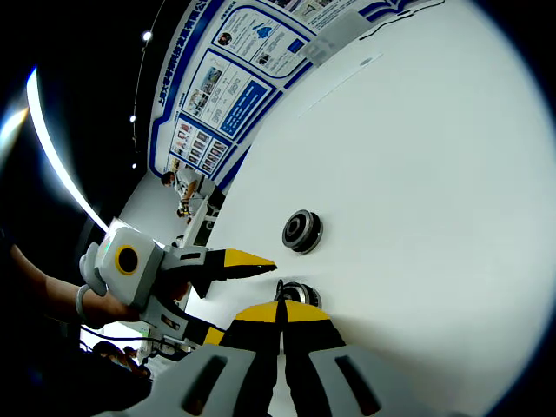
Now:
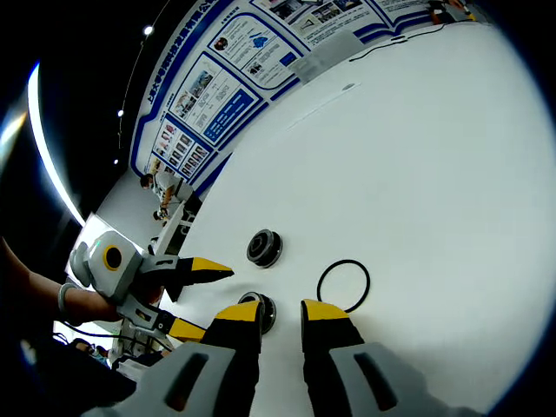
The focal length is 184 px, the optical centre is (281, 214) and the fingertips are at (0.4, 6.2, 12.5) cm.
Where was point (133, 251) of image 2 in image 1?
[152, 247]
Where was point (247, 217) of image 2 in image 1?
[279, 201]
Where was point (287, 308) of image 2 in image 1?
[331, 299]
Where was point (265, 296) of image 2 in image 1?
[308, 287]
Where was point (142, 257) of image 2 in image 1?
[164, 251]
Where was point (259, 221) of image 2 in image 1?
[293, 204]
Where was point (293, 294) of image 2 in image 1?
[336, 282]
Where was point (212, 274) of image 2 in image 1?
[249, 269]
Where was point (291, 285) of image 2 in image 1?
[335, 272]
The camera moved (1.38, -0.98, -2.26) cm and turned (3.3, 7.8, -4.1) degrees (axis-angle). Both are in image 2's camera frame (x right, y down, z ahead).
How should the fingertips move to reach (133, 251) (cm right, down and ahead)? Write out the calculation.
In image 1: (152, 247)
Lens distortion: too large to triangulate
Estimated depth ≈ 16.6 cm
Right of the camera ≈ -17.9 cm
Down from the camera ≈ 4.5 cm
Offset = (right, down, depth) − fingertips = (-17.9, 4.5, 16.6) − (0.4, 6.2, 12.5) = (-18.3, -1.7, 4.1) cm
Would closing now pinch that exact spot? no
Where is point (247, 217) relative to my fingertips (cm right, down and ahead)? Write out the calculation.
In image 1: (279, 201)
Lens distortion: small
Without the rotation = (279, 201) rotated by (-3.3, -7.8, 4.1) degrees = (254, 211)
Parallax in x = 254 − 247 = 7 px, too small to triangulate
Estimated depth ≈ 31.9 cm
Right of the camera = (x − centre x) × depth / focal length = (247 − 281) × 31.9 / 184 = -5.9 cm
Down from the camera = (y − centre y) × depth / focal length = (217 − 214) × 31.9 / 184 = 0.5 cm
Offset = (right, down, depth) − fingertips = (-5.9, 0.5, 31.9) − (0.4, 6.2, 12.5) = (-6.3, -5.7, 19.4) cm
Would closing now pinch that exact spot? no
